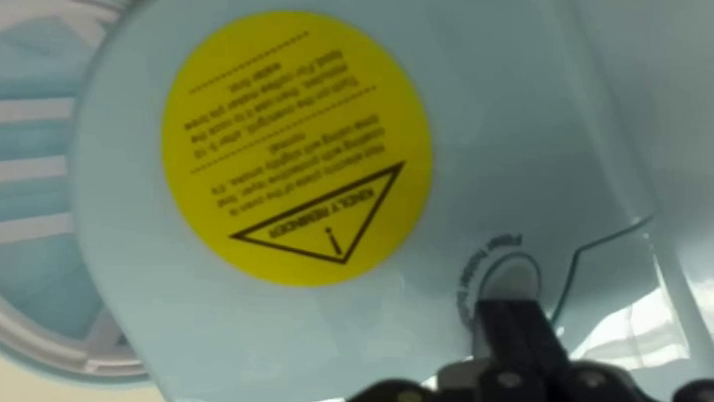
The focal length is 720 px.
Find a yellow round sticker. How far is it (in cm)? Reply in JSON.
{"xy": [297, 147], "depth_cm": 16.9}
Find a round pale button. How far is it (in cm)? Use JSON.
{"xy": [511, 275], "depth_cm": 17.2}
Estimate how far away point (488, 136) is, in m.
0.16
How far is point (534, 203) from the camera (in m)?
0.17
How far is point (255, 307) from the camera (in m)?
0.19
